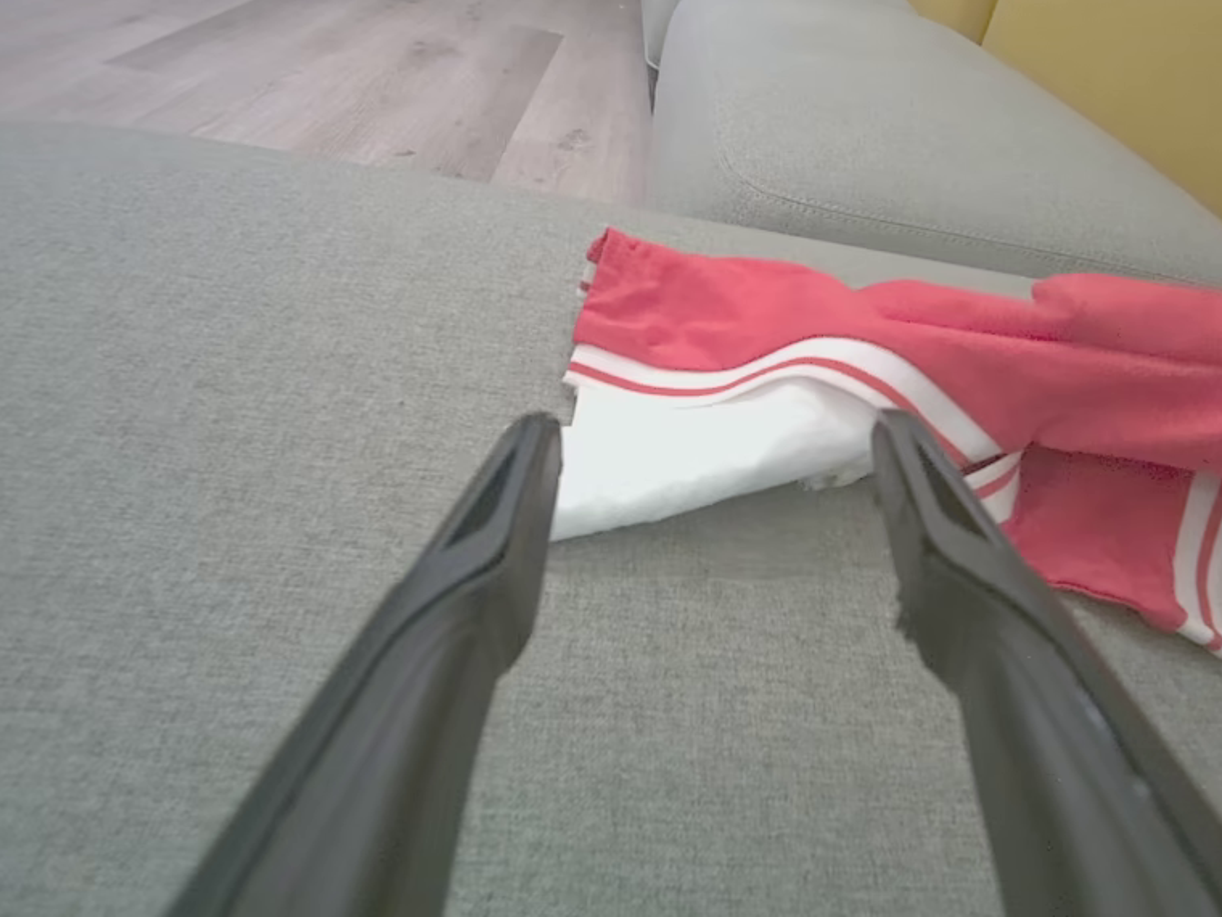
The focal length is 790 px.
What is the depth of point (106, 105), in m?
1.231
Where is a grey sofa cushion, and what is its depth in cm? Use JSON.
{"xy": [851, 131], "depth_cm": 68.5}
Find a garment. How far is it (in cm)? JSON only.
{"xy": [1208, 439], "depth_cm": 21.9}
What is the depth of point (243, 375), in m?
0.235
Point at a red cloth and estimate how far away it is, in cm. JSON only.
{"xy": [1158, 380], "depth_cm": 22.2}
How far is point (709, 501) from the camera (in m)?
0.211
